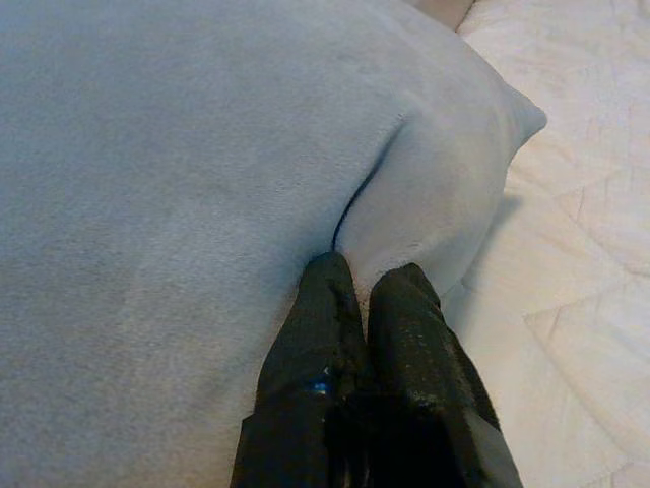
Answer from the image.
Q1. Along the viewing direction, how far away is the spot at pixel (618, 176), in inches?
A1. Somewhere near 13.9 inches.

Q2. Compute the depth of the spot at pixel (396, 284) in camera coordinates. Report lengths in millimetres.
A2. 81 millimetres.

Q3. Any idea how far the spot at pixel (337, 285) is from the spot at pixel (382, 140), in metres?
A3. Roughly 0.052 metres in a straight line.

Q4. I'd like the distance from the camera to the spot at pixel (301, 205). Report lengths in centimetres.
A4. It's roughly 9.9 centimetres from the lens.

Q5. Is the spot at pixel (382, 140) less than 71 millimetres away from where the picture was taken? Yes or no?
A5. No

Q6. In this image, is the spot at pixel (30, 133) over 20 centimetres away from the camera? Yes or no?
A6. No

